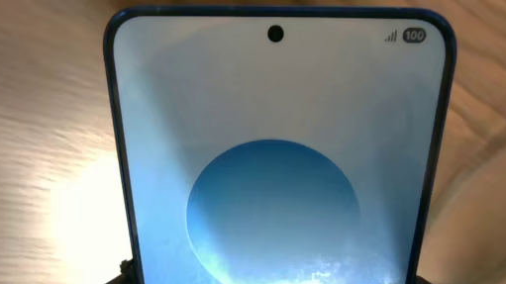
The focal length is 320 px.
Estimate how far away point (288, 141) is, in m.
0.072
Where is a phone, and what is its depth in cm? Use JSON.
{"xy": [279, 103], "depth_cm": 6.9}
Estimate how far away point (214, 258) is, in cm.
8.1
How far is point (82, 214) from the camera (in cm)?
16.4
